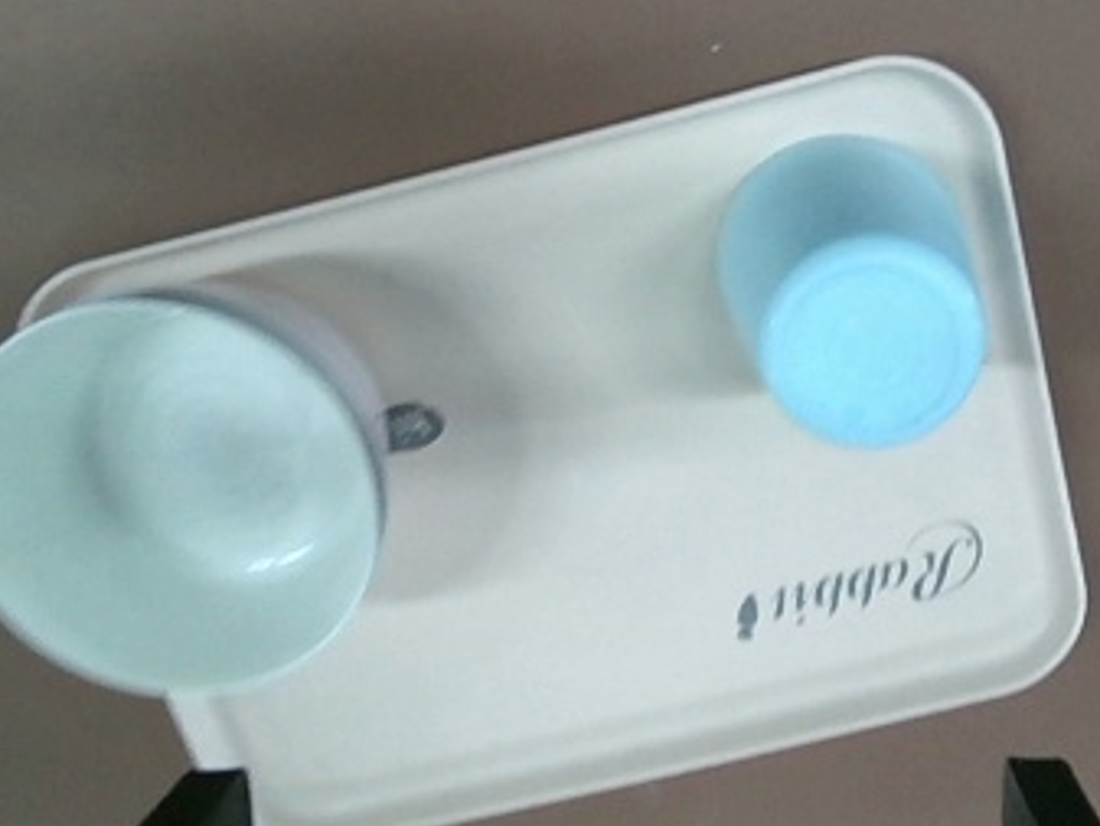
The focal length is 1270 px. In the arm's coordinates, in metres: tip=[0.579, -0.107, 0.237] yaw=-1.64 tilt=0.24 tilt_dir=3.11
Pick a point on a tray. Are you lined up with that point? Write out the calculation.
Tray: pixel (608, 661)
Spot straight below the gripper: (672, 262)
Error right in the picture ≈ -0.026 m
Error up in the picture ≈ -0.141 m
Picture right, in the arm's axes = (cos(yaw), sin(yaw)) = (cos(-1.64), sin(-1.64)) = (-0.069, -0.998)
Picture up, in the arm's axes = (-sin(yaw), cos(yaw)) = (0.998, -0.069)
Move = error right × picture right + error up × picture up = -0.026 × (-0.069, -0.998) + (-0.141) × (0.998, -0.069) = (-0.139, 0.036) m
Target = tip + move = (0.579, -0.107) + (-0.139, 0.036) = (0.440, -0.071) m
Distance to move = √((-0.139)² + 0.036²) = 0.144 m
Lined up (within 0.02 m)? 0.144 ≥ 0.02, so no
